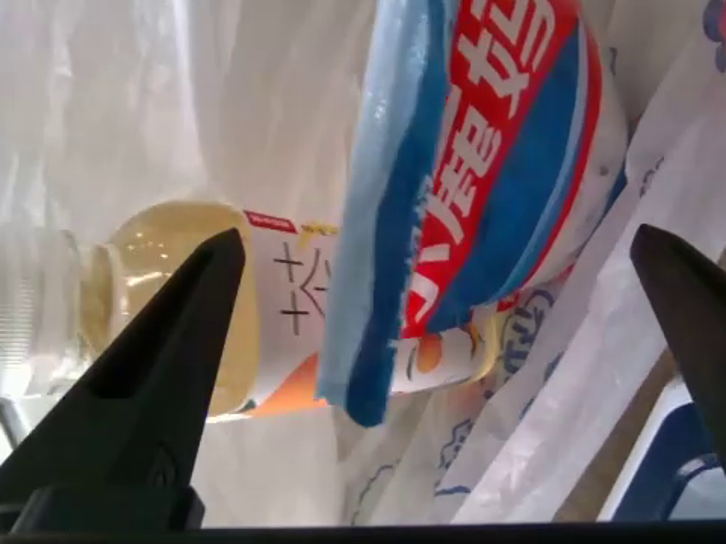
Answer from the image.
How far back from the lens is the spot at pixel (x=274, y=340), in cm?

12.6

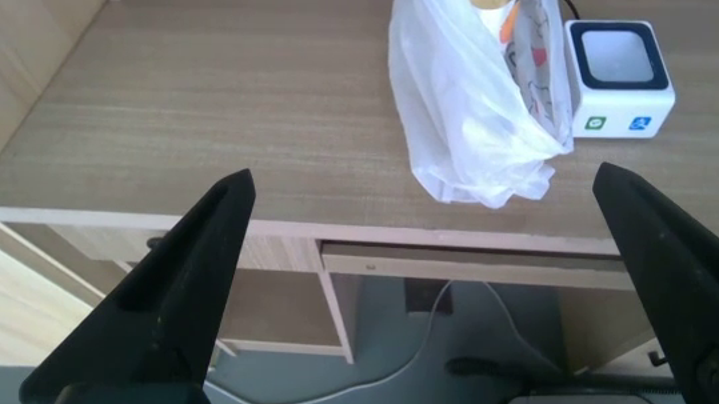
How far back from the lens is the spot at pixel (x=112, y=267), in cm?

59.8

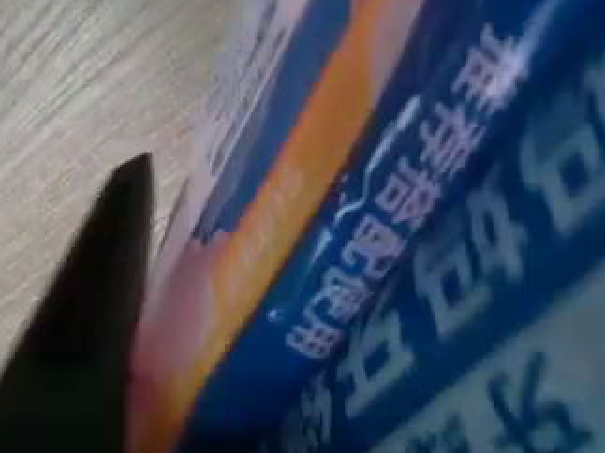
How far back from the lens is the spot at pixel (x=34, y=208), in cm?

18.9

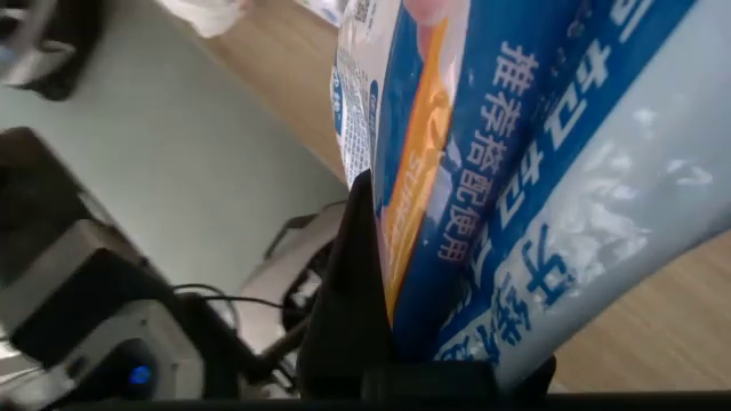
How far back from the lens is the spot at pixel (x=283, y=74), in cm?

42.0

